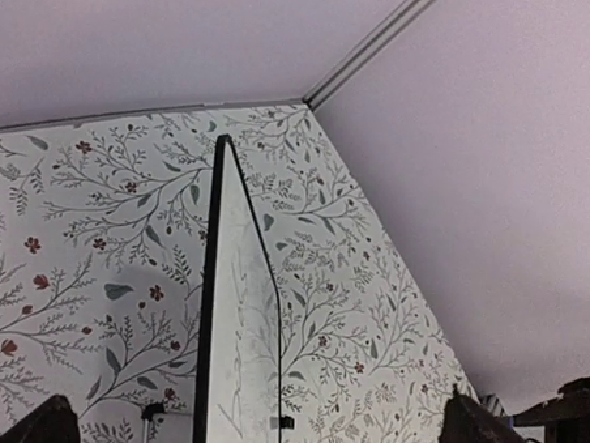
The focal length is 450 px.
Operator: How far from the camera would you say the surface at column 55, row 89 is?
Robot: Around 43.2 centimeters.
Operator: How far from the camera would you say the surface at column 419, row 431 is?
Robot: Around 63.0 centimeters.
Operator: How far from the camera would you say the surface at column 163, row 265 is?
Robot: Around 48.4 centimeters.
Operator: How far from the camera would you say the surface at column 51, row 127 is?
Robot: Around 46.1 centimeters.
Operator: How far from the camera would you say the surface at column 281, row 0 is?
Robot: Around 52.7 centimeters.
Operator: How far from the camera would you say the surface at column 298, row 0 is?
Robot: Around 54.8 centimeters.
